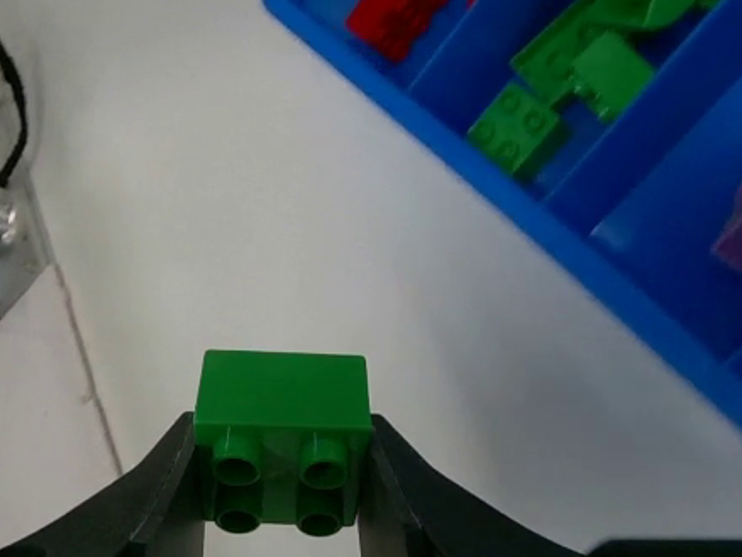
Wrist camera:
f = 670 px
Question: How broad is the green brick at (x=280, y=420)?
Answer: 1.2 inches

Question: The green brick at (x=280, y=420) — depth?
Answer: 4.6 inches

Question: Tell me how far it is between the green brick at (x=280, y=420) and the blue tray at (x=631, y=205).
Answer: 8.8 inches

